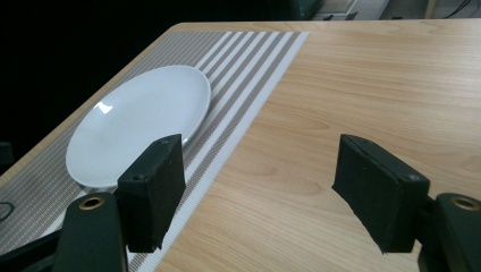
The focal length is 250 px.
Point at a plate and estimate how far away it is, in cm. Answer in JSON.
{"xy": [154, 108], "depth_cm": 34.4}
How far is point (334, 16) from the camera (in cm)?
160.7
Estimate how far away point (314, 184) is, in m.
0.201
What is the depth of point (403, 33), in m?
0.282
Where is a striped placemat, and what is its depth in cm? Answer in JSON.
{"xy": [243, 59], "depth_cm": 35.3}
